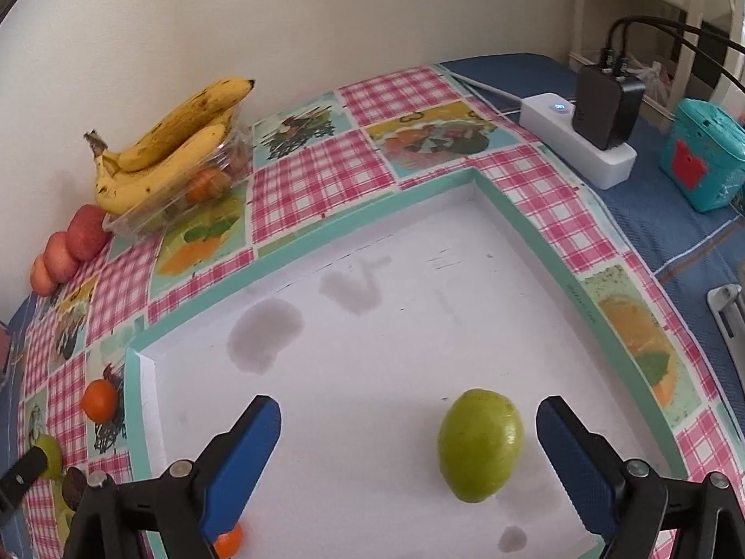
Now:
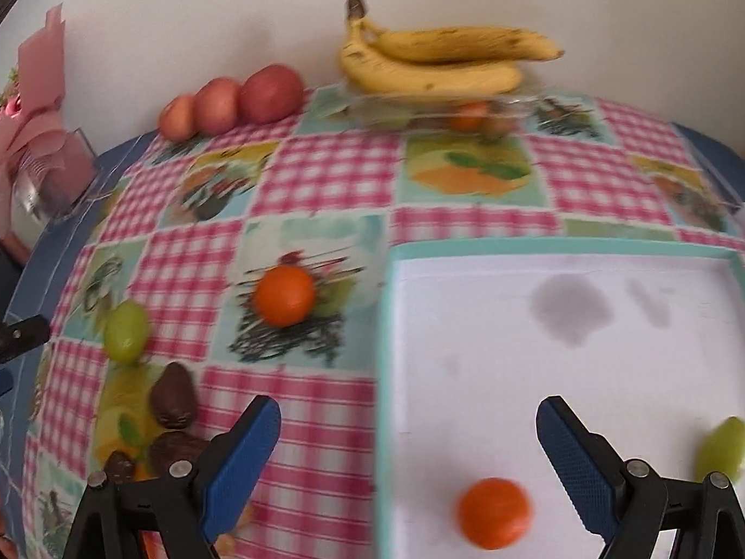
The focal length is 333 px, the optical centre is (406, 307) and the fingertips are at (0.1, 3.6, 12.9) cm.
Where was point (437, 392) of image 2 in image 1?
[178, 440]
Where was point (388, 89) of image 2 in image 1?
[127, 207]
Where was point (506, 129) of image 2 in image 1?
[225, 182]
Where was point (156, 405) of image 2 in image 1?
[67, 498]
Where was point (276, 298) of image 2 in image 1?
[92, 407]
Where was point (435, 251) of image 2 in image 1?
[151, 337]
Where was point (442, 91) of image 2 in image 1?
[159, 186]
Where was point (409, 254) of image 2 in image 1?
[139, 347]
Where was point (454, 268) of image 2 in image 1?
[174, 341]
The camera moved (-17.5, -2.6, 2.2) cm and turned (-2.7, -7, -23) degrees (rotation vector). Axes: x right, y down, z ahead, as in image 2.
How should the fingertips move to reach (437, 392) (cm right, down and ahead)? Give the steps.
Match in image 1: (178, 440)
Lens distortion: too large to triangulate
Depth by eye ≈ 17.8 cm
Right of the camera ≈ 1.7 cm
Down from the camera ≈ 4.7 cm
From the fingertips = (right, down, depth) - fingertips = (1.7, 4.7, 17.8) - (0.1, 3.6, 12.9) = (1.6, 1.1, 4.9) cm
Would the fingertips close on that exact spot? no
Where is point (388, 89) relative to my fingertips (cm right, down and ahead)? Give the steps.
Match in image 1: (127, 207)
Lens distortion: too large to triangulate
Depth by eye ≈ 23.4 cm
Right of the camera ≈ -1.5 cm
Down from the camera ≈ -18.1 cm
From the fingertips = (right, down, depth) - fingertips = (-1.5, -18.1, 23.4) - (0.1, 3.6, 12.9) = (-1.6, -21.7, 10.5) cm
Would the fingertips close on that exact spot? no
